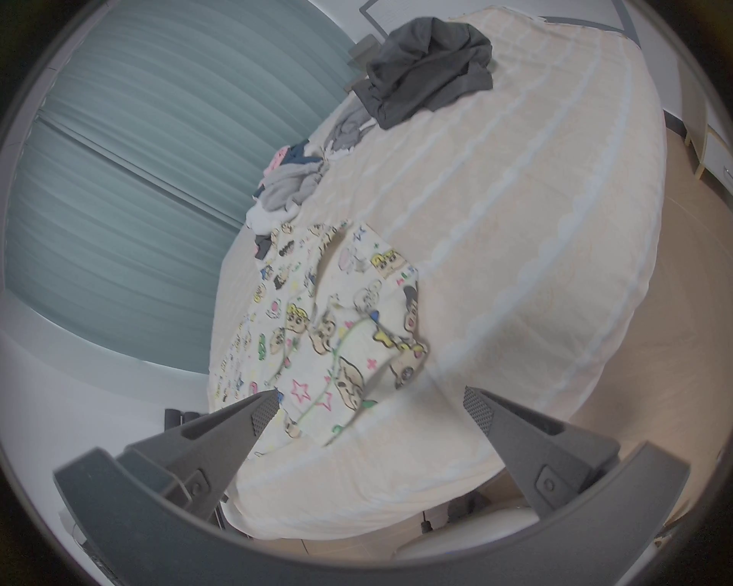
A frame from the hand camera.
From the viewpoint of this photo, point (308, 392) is 19 cm away.
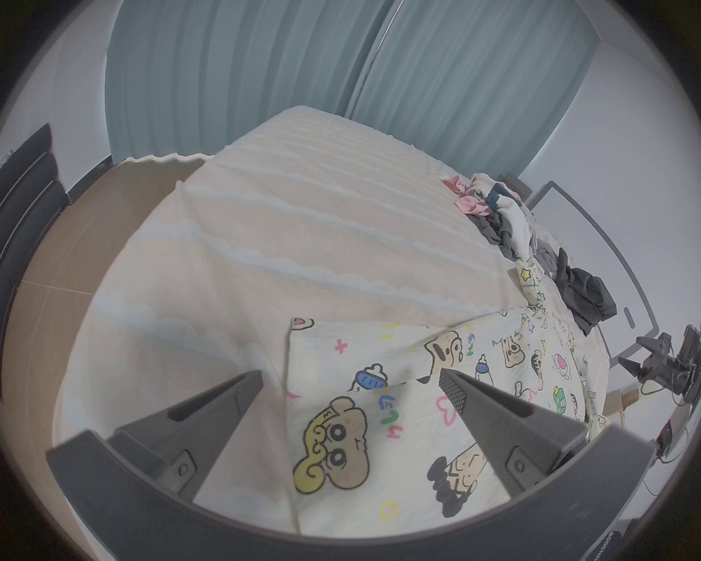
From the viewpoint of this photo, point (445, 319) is 17 cm away.
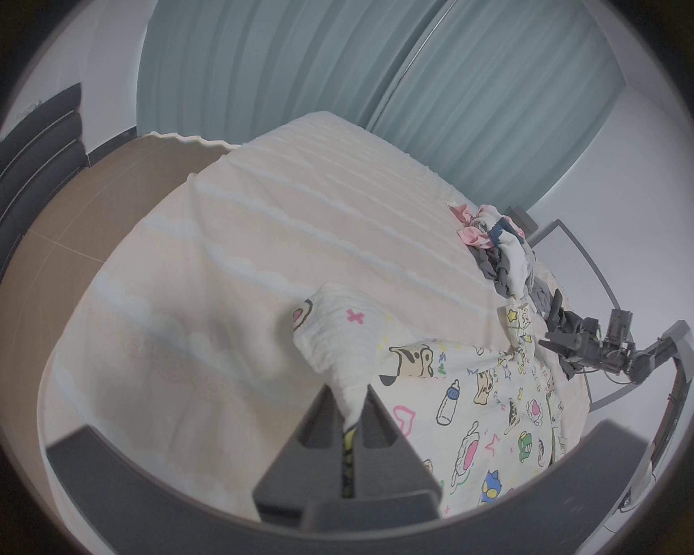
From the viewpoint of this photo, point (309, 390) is 11 cm away.
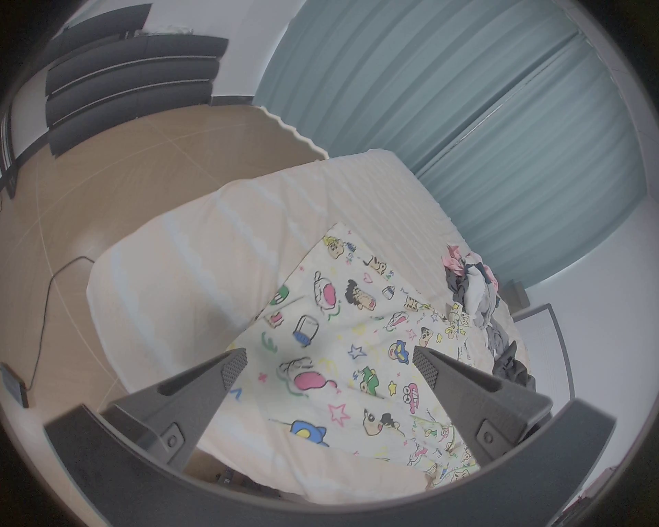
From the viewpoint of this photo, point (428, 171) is 117 cm away.
